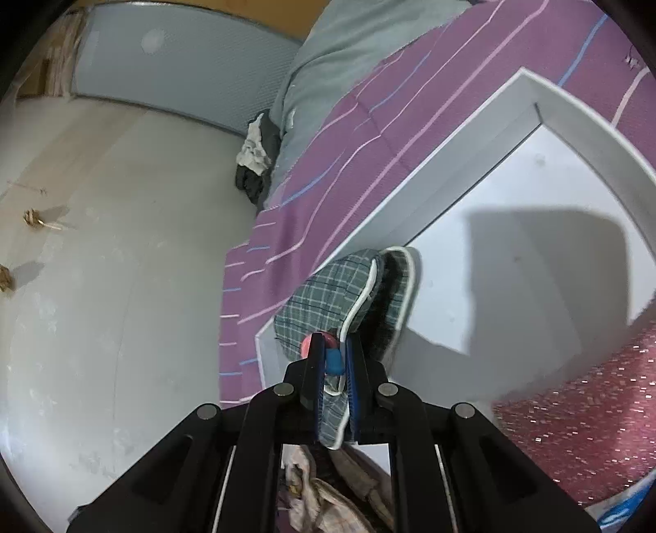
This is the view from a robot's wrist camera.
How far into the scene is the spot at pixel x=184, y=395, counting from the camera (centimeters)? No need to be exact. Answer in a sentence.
The depth of the spot at pixel x=184, y=395 is 38 centimeters.
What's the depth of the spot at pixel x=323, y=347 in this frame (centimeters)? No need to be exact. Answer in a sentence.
The spot at pixel x=323, y=347 is at a depth of 11 centimeters.
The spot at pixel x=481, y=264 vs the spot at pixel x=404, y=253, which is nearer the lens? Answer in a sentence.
Between the spot at pixel x=404, y=253 and the spot at pixel x=481, y=264, the nearer to the camera turns out to be the spot at pixel x=481, y=264.
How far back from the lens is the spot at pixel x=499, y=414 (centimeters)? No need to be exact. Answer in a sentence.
The z-distance from the camera to the spot at pixel x=499, y=414 is 8 centimeters.
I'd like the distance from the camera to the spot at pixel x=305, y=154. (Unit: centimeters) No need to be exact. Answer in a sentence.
As far as I can tell, the spot at pixel x=305, y=154 is 25 centimeters from the camera.
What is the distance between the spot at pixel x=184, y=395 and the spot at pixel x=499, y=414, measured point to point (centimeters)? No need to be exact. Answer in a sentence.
distance from the spot at pixel x=184, y=395 to the spot at pixel x=499, y=414 is roughly 50 centimeters
